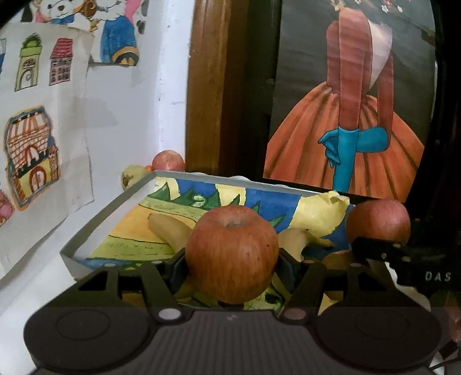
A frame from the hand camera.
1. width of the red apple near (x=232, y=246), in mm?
Just about 54 mm.
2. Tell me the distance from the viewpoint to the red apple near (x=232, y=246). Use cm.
The camera is 11.4 cm from the red apple near (x=232, y=246).
